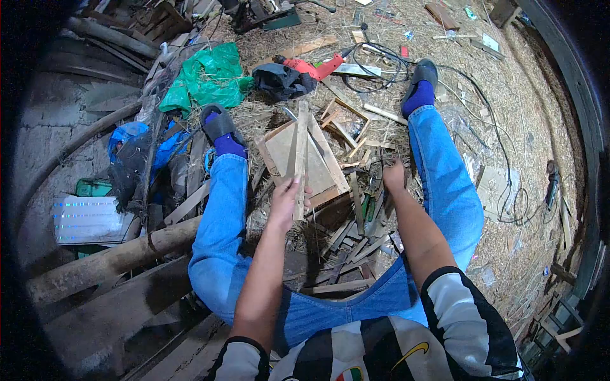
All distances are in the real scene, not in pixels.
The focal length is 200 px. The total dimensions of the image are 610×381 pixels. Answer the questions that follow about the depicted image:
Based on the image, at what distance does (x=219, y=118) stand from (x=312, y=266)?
65.7 centimetres

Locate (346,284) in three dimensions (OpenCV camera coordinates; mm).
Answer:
(121, 315, 639)

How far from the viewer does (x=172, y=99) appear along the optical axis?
1.698ft

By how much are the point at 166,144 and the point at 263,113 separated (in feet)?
1.393

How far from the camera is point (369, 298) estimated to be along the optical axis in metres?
0.439

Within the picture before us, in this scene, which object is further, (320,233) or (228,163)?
(320,233)

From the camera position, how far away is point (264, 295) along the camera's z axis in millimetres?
344

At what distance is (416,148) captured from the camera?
572 millimetres

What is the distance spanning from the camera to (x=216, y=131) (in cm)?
61.3

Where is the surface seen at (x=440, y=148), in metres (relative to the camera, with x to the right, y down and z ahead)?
(0.380, -0.141, 0.481)

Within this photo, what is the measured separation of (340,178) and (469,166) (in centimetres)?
61.6

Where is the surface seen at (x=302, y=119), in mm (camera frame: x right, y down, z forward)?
(-28, -206, 500)

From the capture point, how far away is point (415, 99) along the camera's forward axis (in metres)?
0.611

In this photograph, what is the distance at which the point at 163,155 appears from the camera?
627mm

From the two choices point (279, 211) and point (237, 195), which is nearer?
point (279, 211)

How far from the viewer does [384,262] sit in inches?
29.54

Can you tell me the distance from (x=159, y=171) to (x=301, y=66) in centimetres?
72.2

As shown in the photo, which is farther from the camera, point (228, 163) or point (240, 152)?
point (240, 152)

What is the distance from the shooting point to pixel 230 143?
0.636 meters

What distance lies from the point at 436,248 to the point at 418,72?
2.168ft

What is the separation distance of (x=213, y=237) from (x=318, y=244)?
0.373 meters
